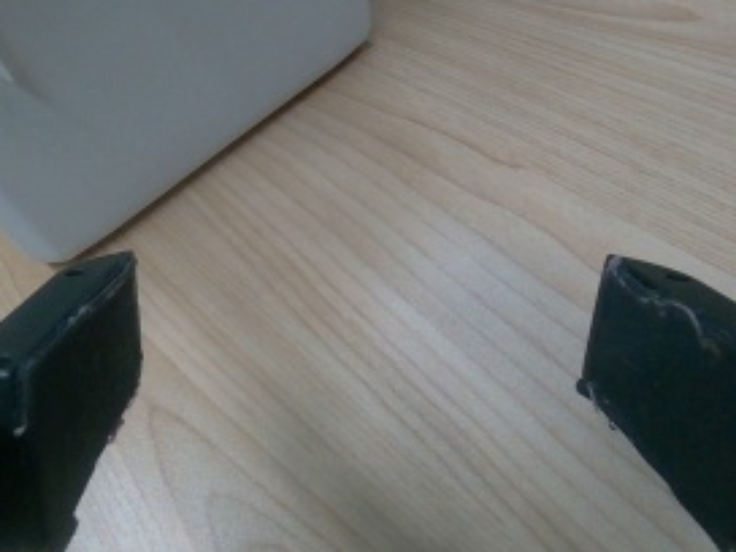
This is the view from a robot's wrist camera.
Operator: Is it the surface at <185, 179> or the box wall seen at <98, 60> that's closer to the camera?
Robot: The box wall seen at <98, 60>
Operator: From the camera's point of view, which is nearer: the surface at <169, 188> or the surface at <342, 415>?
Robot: The surface at <342, 415>
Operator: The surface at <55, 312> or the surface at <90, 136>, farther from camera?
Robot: The surface at <90, 136>
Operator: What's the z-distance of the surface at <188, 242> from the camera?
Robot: 18.7 centimeters
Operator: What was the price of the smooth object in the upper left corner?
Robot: The price of that object cannot be determined from the photo.
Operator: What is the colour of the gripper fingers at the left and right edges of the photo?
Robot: Black or very dark
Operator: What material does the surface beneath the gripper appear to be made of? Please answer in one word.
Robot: Wood
